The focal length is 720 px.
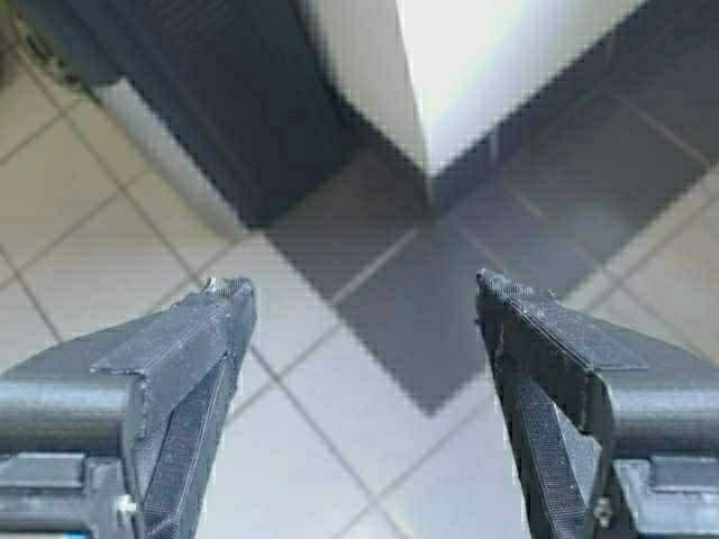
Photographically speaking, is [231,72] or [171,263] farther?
[171,263]

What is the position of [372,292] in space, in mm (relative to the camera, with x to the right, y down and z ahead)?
(-34, 78, 1357)

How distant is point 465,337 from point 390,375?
5.91 inches

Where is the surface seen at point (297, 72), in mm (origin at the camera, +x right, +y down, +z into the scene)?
(-146, -279, 1141)

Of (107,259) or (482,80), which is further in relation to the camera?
(107,259)

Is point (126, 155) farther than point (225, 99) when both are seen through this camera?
Yes

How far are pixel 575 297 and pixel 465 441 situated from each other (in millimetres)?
320

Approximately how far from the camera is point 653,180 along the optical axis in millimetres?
1345

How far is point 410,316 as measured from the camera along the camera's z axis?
1.331 m

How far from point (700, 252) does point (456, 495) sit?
60.1 cm

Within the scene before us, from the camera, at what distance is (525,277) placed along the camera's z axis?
131.7 cm

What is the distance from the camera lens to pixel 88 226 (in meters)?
1.515

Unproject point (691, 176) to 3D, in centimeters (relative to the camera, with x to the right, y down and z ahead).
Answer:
(54.7, -13.5, 132.8)

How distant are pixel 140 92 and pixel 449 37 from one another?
41.1 centimetres

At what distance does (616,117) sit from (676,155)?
0.135m

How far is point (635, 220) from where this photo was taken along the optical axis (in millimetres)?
1325

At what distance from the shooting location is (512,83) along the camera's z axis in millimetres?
1112

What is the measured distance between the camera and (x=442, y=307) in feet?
4.350

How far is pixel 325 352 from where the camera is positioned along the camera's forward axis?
4.364ft

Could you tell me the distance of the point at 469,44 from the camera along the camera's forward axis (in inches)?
37.35

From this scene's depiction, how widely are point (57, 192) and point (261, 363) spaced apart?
24.21 inches
